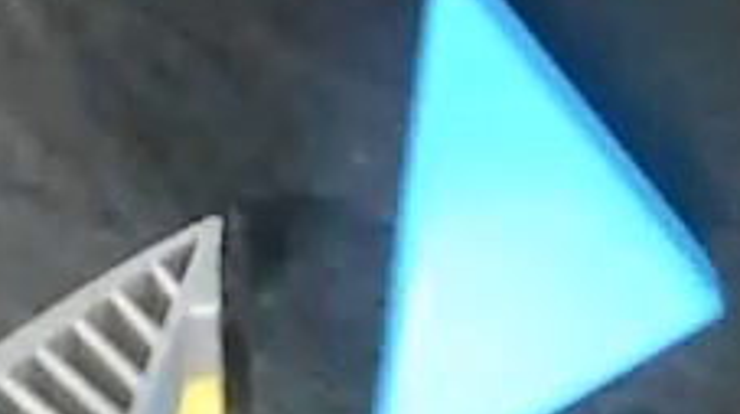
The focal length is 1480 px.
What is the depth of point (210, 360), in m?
0.108
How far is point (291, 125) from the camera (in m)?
0.115
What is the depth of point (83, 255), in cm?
12.0
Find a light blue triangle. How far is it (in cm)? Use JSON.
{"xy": [523, 223], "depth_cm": 11.1}
